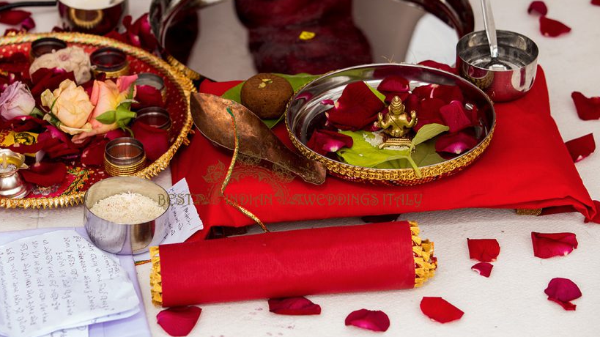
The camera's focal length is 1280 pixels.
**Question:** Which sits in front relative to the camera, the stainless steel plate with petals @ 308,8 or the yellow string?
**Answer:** The yellow string is closer to the camera.

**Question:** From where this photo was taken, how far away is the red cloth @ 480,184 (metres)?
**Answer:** Roughly 1.21 meters.

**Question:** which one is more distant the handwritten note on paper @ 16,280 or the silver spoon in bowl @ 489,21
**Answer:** Looks like the silver spoon in bowl.

